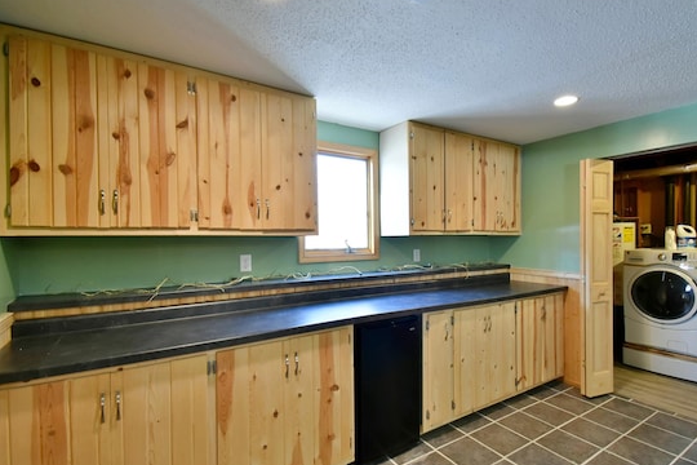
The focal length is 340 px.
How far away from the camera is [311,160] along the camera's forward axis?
7.74ft

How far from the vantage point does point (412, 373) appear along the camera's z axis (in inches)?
84.1

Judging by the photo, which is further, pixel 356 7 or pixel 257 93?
pixel 257 93

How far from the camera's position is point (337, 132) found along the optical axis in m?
2.92

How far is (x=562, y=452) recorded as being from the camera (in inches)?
79.8

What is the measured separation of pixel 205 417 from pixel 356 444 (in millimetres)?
914

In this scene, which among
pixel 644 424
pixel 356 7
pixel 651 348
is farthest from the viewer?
pixel 651 348

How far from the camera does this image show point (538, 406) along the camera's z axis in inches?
104

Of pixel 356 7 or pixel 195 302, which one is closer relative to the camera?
pixel 356 7

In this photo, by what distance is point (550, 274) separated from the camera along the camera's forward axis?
3.23 metres

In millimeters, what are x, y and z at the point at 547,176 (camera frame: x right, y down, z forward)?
(2037, -566, 3324)

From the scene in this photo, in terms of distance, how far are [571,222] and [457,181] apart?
1.17 m

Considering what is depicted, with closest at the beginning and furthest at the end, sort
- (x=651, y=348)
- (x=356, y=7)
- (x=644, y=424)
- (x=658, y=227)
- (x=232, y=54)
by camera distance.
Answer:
1. (x=356, y=7)
2. (x=232, y=54)
3. (x=644, y=424)
4. (x=651, y=348)
5. (x=658, y=227)

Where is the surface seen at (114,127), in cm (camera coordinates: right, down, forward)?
(-118, -53, 182)

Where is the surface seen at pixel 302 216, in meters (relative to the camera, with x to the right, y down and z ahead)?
(-0.30, -0.11, 2.33)

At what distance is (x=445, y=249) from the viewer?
3.47 meters

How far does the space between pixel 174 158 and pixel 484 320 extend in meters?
2.36

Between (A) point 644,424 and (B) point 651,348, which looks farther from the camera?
(B) point 651,348

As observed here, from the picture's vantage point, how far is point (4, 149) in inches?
64.2

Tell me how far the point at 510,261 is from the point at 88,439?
3654 millimetres

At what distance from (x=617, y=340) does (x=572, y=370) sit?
52.0 inches

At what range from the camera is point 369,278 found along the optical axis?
2.67 meters

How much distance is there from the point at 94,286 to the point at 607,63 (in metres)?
3.18
